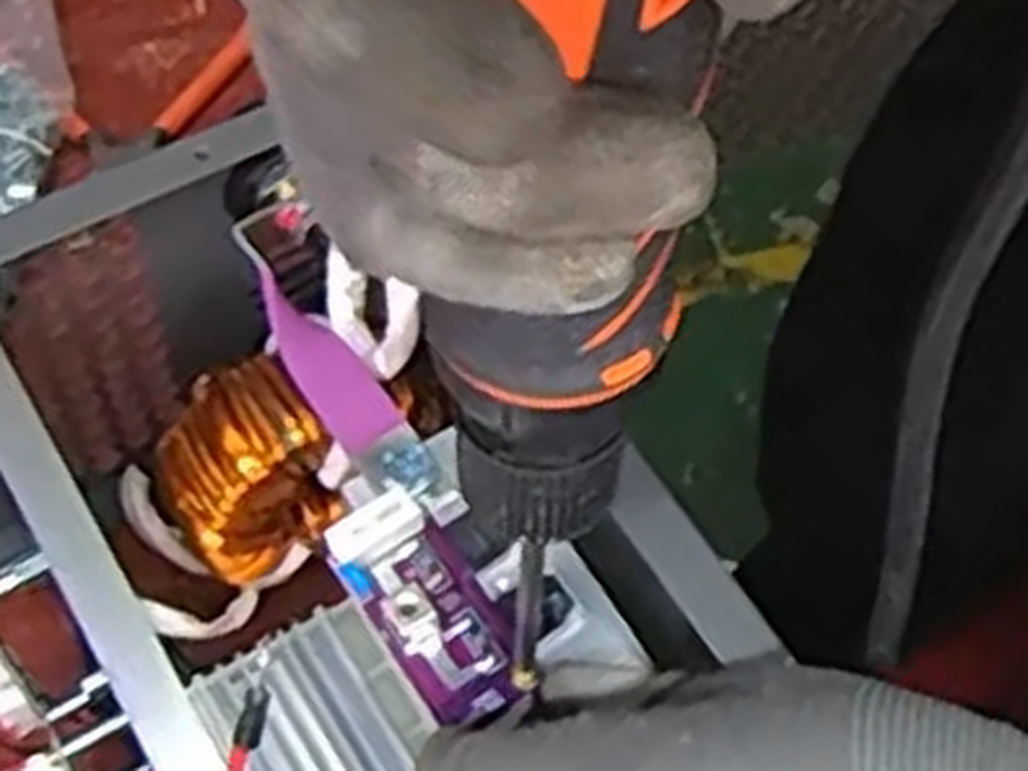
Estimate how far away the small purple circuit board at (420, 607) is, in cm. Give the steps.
Endpoints: (356, 506), (502, 708)
Physical span ~ 5.9 cm
Span in pixels = sqrt((502 - 356)**2 + (708 - 506)**2) = 249 px
Focal length ~ 1550 px
Depth = focal length * physical span / span in pixels = 1550 * 5.9 / 249 = 36.7 cm
